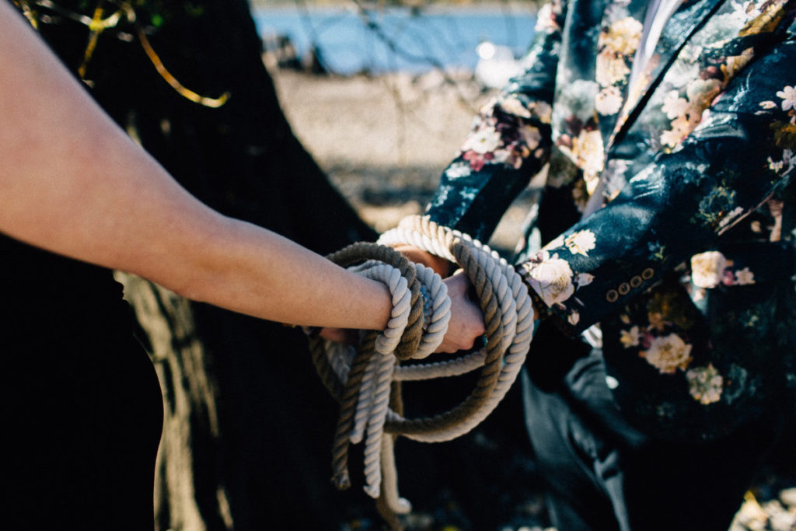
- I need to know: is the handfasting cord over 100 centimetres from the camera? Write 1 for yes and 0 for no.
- 0
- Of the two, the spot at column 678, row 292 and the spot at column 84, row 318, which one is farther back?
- the spot at column 678, row 292
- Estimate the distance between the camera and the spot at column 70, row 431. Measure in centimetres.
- 55.5 centimetres
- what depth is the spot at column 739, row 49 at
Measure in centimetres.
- 62.3 centimetres
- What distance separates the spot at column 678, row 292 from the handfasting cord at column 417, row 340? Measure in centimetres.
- 25.5 centimetres
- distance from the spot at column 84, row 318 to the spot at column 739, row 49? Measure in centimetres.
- 59.2 centimetres
